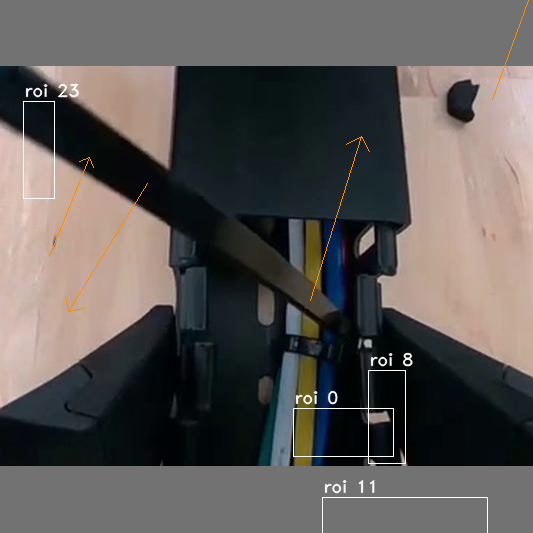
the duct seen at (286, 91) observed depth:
97 millimeters.
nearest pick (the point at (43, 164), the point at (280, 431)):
The point at (280, 431).
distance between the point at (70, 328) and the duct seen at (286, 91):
87 millimeters.
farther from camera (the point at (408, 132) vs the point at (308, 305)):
The point at (408, 132).
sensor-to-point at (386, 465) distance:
94 millimeters.
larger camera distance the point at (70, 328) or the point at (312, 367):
The point at (70, 328).
